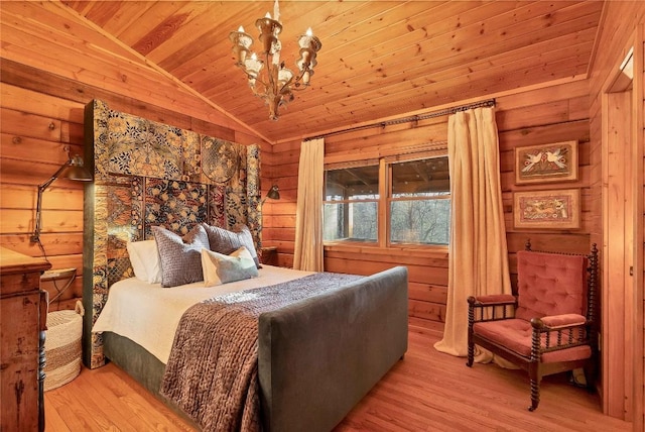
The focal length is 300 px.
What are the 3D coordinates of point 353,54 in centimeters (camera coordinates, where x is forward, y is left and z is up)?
(253, -26, 138)

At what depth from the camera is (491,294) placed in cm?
265

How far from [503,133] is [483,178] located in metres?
0.45

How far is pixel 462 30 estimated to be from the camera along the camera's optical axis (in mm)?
2156

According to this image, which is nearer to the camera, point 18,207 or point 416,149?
point 18,207

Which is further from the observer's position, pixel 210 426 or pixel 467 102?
pixel 467 102

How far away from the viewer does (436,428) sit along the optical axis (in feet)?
5.70

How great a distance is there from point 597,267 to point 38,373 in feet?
10.4

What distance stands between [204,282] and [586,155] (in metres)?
3.24

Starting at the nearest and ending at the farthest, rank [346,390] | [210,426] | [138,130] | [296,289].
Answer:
[210,426] < [346,390] < [296,289] < [138,130]

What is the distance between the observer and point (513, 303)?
248 centimetres

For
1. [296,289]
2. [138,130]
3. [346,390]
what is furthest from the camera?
[138,130]

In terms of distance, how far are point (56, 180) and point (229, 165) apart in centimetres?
158

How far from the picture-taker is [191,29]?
7.97ft

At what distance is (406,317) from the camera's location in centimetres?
254

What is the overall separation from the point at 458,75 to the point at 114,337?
11.7 ft

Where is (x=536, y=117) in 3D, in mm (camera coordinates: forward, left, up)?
(2562, -1855, 851)

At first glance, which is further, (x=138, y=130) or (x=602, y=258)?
(x=138, y=130)

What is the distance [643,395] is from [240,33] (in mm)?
2545

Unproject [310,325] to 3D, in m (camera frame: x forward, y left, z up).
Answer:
(1.43, 0.06, -0.53)

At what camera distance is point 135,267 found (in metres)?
2.54

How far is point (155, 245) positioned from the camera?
2572 millimetres

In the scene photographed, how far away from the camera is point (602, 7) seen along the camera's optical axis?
1.84m
